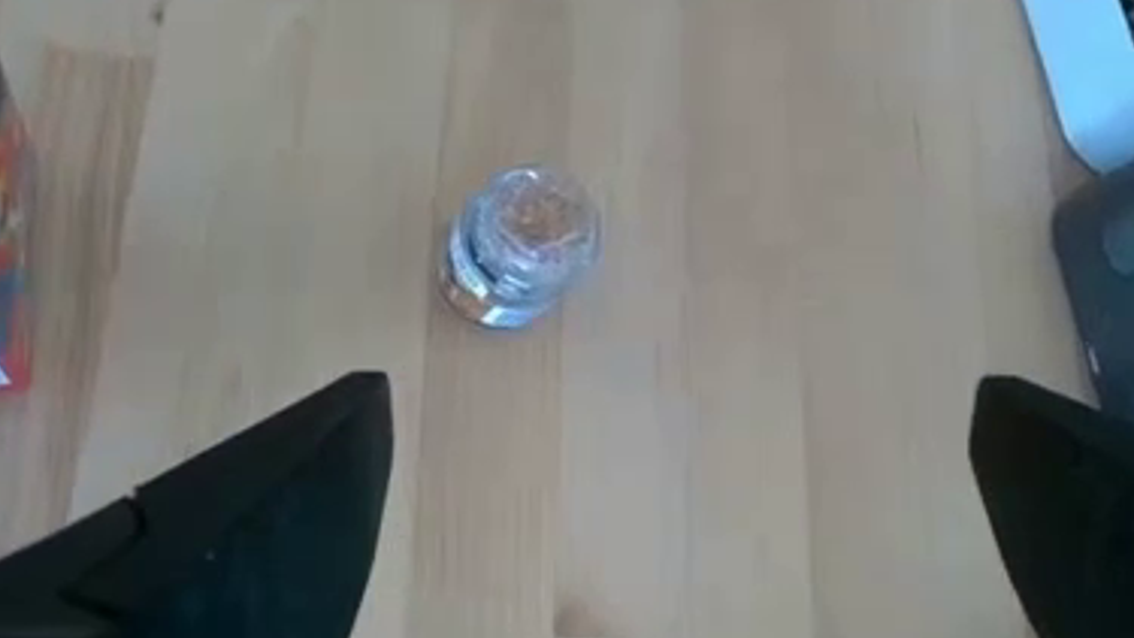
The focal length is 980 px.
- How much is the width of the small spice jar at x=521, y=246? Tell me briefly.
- Around 3.8 centimetres across.
